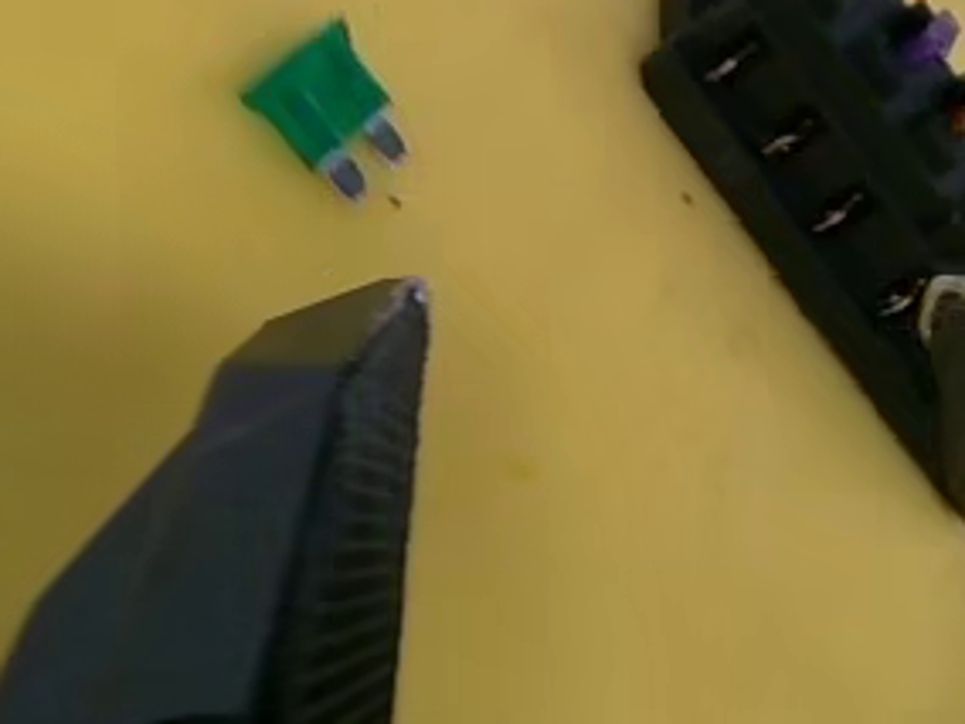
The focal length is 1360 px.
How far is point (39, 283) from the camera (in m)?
0.130
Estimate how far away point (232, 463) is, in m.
0.069
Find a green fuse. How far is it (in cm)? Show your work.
Location: (321, 100)
Edges: (294, 151), (371, 80)
Size in pixels = √((371 − 294)² + (151 − 80)²) = 105 px
True size ≈ 1.3 cm
Depth = focal length × true size ÷ size in pixels = 1360 × 1.3 ÷ 105 = 16.8 cm
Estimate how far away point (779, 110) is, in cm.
21.0
